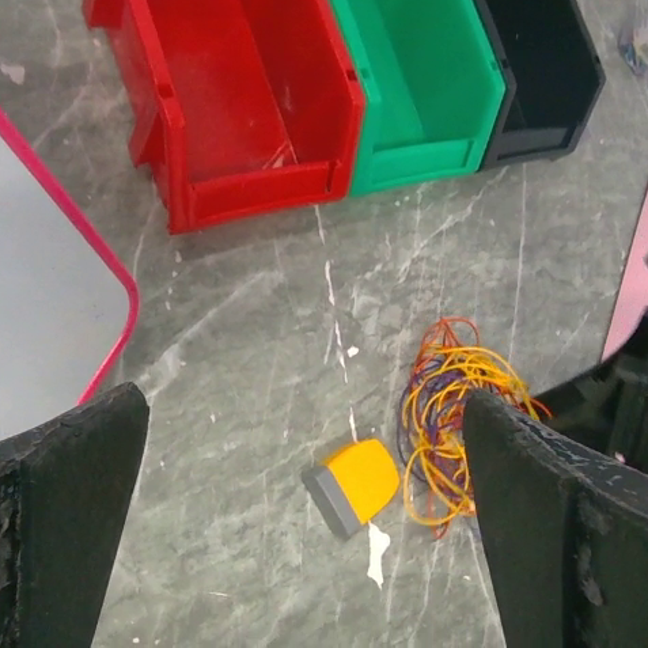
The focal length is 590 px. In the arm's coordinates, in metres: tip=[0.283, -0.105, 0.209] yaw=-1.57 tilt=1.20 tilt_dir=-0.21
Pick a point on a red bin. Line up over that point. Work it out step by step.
Red bin: at (245, 91)
Where the gripper would land: (139, 437)
Gap right in the picture ≈ 0.047 m
Gap up in the picture ≈ 0.231 m
Picture right, in the arm's axes = (cos(yaw), sin(yaw)) = (cos(-1.57), sin(-1.57)) = (0.001, -1.000)
Picture up, in the arm's axes = (-sin(yaw), cos(yaw)) = (1.000, 0.001)
Move = gap right × picture right + gap up × picture up = 0.047 × (0.001, -1.000) + 0.231 × (1.000, 0.001) = (0.231, -0.047) m
Goal = tip + move = (0.283, -0.105) + (0.231, -0.047) = (0.514, -0.152) m
Length of the move = √(0.231² + (-0.047)²) = 0.236 m
Already lined up (within 0.02 m)? 0.236 ≥ 0.02, so no
